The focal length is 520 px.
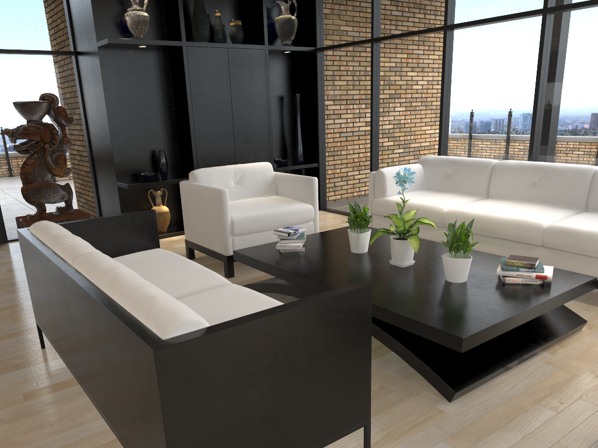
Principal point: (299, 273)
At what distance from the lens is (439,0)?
196 inches

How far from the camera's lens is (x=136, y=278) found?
1.81 metres

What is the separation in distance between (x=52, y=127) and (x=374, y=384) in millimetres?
4582

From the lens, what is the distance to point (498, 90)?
4690 mm

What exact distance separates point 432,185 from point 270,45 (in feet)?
9.68

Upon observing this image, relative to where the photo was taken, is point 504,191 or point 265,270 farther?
point 504,191

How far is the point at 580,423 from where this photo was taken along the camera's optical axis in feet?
7.36

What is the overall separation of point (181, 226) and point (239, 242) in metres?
2.07

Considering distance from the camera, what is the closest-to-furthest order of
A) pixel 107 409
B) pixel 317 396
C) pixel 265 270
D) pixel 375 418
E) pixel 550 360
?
1. pixel 317 396
2. pixel 107 409
3. pixel 375 418
4. pixel 550 360
5. pixel 265 270

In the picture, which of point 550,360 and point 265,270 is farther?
point 265,270

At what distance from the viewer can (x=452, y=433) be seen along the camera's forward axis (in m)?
2.21

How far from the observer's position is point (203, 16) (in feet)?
18.3

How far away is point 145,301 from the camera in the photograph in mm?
1608

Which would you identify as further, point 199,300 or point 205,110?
point 205,110

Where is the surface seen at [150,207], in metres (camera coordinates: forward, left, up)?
(5.98, 1.72, 0.77)

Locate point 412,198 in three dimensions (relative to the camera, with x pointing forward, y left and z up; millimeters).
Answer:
(4685, -1027, 680)

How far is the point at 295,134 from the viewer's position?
6.96 m

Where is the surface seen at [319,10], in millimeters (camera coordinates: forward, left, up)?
(6320, -254, 3230)

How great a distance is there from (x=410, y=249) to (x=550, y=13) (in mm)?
2536

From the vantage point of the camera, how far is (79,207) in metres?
6.33

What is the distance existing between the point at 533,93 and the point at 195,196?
3050mm

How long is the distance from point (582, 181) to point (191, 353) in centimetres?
360

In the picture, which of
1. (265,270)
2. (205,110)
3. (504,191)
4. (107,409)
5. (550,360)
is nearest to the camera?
(107,409)
